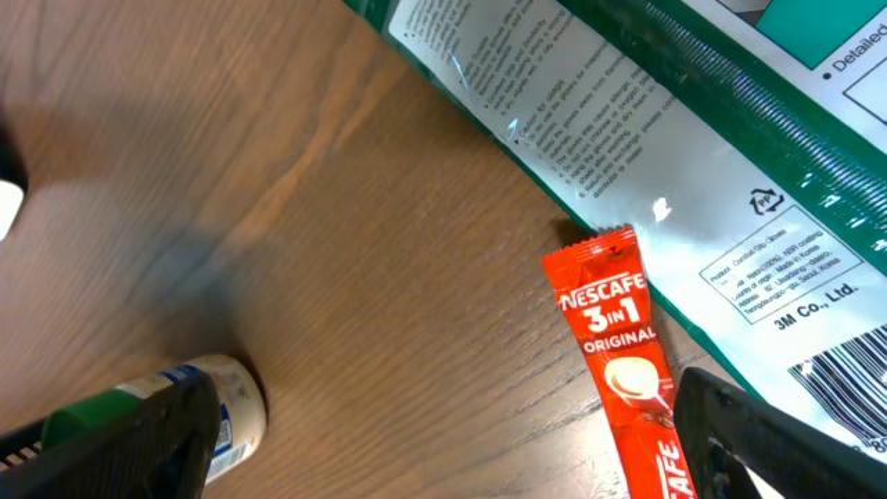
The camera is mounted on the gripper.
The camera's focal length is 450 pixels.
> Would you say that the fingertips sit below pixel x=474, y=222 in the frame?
yes
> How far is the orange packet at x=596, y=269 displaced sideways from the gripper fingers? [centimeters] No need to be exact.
6 centimeters right
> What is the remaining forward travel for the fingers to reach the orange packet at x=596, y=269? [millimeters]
~70 millimeters
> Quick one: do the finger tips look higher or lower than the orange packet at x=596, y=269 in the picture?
lower
